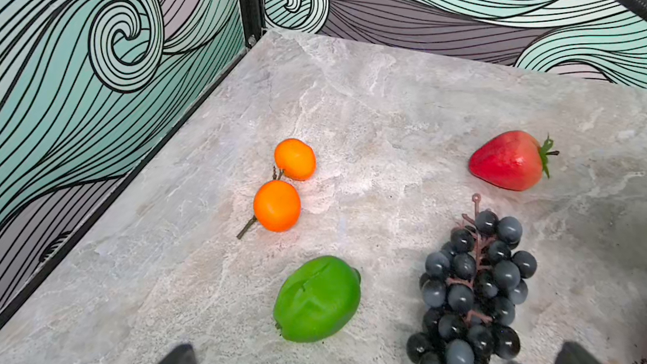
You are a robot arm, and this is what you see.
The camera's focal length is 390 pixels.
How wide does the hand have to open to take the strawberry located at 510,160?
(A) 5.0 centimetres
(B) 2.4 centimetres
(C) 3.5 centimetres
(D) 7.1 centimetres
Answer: D
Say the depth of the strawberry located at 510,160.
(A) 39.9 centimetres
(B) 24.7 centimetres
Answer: A
